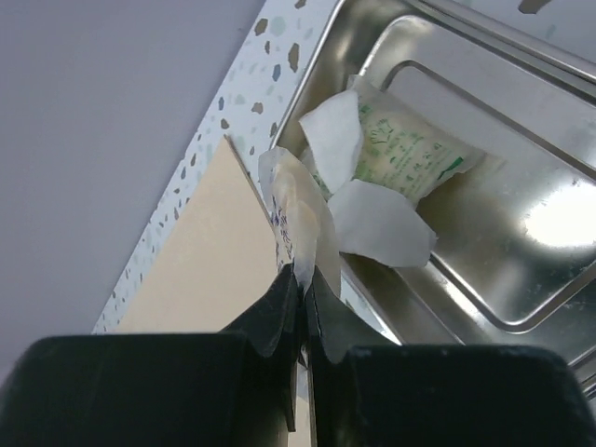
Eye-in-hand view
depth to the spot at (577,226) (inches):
7.1
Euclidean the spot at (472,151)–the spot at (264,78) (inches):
9.1
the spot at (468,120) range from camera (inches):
8.6
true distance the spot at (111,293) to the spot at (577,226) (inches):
30.7
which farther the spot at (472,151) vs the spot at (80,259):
spot at (80,259)
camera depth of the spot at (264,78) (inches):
14.1
